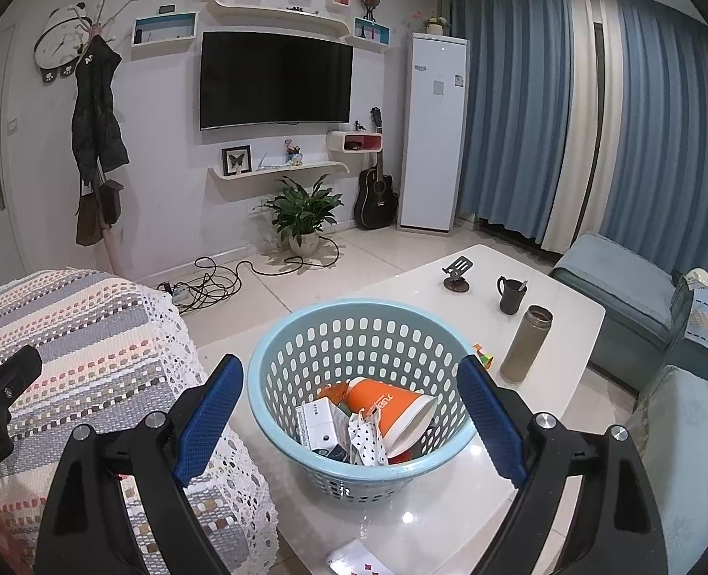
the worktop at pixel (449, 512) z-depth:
0.3 m
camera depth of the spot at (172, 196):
1.4 m
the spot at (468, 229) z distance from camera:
2.6 m
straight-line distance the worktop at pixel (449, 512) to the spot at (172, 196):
1.9 m
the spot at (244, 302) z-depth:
1.5 m
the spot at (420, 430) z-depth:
0.3 m
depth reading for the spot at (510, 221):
2.2 m
